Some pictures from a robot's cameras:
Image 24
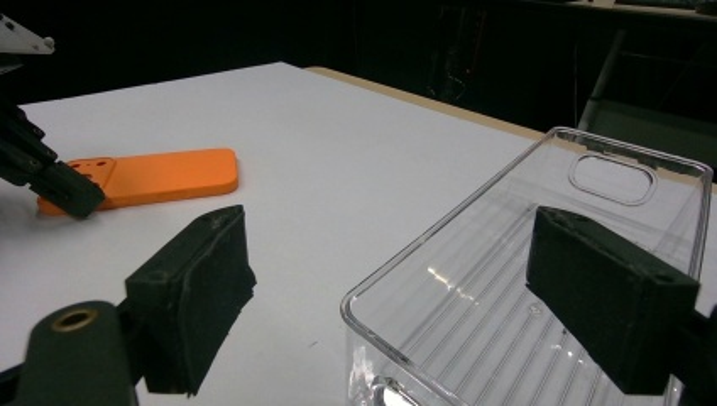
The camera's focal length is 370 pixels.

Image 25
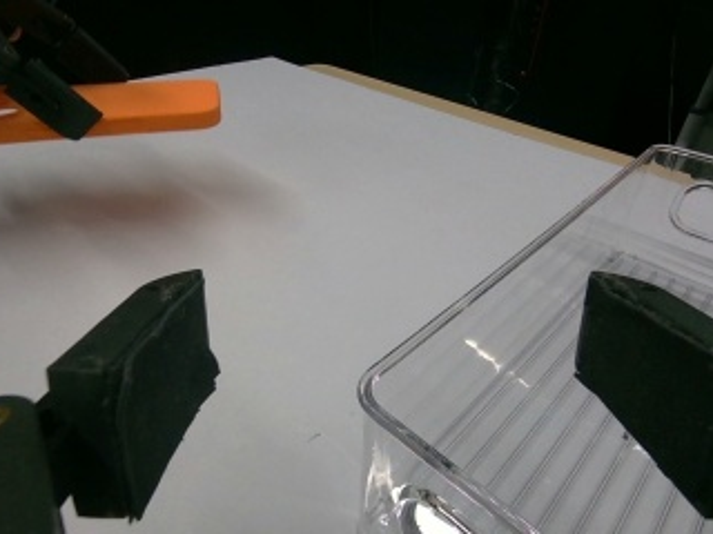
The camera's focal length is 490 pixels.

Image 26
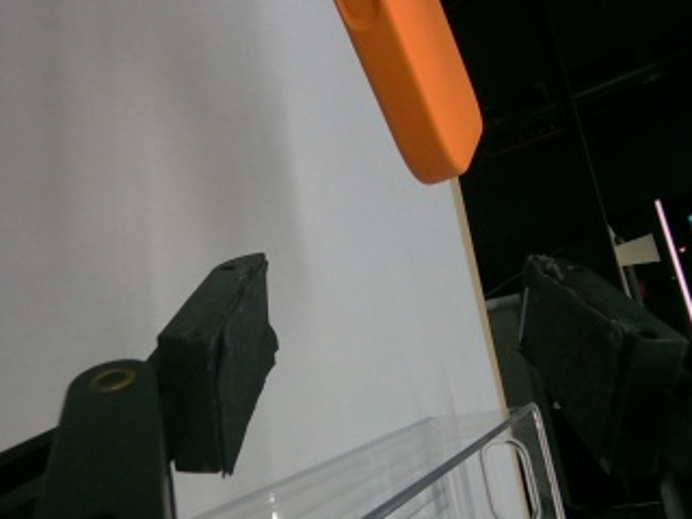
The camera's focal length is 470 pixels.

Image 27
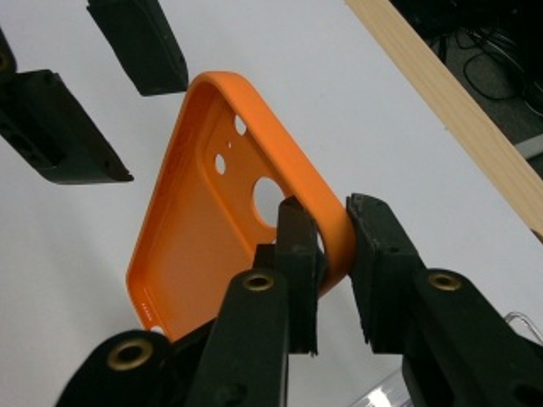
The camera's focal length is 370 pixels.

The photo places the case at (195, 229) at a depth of 14.1 centimetres.
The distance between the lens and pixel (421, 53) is 45.6 centimetres.
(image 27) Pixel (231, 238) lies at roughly 12.1 centimetres from the camera.
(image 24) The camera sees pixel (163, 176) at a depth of 32.2 centimetres.
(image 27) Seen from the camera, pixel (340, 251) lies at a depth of 8.3 centimetres.
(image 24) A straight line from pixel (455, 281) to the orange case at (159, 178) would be 26.0 centimetres long.
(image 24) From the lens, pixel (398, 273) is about 15.8 centimetres away.
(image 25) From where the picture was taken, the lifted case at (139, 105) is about 28.5 centimetres away.
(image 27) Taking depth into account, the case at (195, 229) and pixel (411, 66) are 39.9 centimetres apart.
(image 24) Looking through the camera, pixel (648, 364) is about 6.6 centimetres away.
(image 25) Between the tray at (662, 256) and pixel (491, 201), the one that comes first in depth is the tray at (662, 256).
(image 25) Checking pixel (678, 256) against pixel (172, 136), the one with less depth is pixel (678, 256).
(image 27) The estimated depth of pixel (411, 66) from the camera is 43.8 centimetres.
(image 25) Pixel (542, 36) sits 184.4 centimetres from the camera.
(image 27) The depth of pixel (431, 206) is 31.8 centimetres.
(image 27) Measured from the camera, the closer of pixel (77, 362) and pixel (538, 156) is pixel (77, 362).
